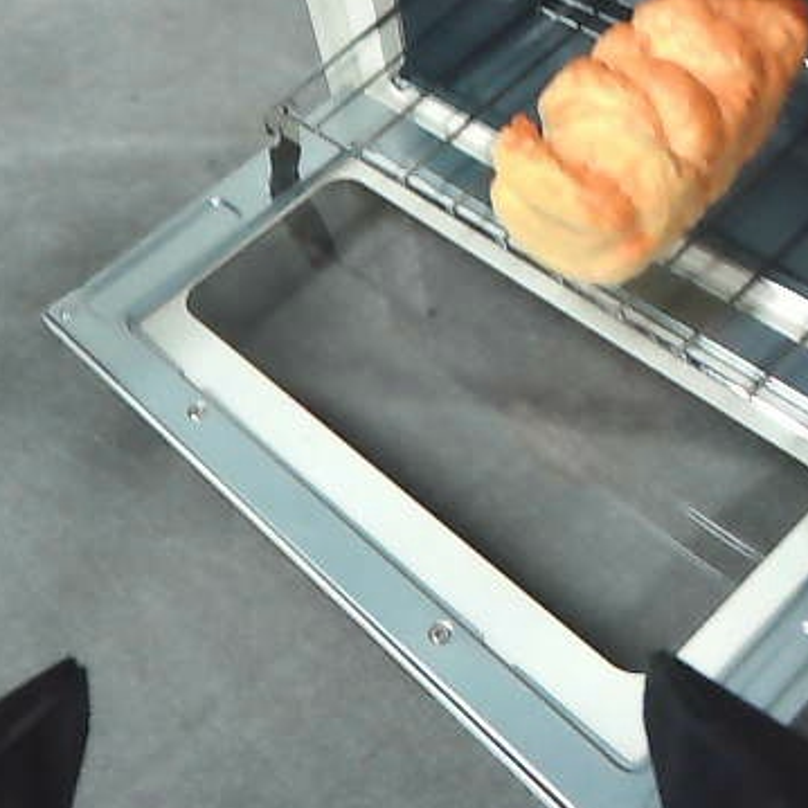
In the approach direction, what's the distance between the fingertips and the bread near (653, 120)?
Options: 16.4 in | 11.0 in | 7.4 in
7.4 in
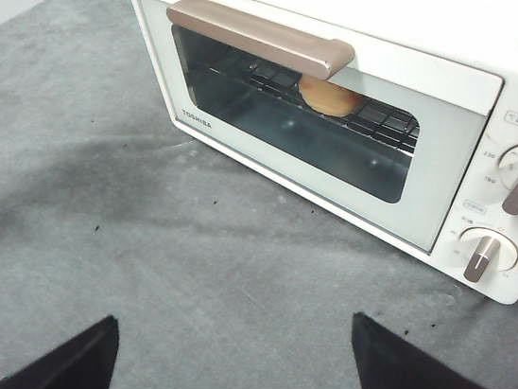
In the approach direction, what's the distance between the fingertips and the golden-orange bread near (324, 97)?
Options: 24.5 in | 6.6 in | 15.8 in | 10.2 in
10.2 in
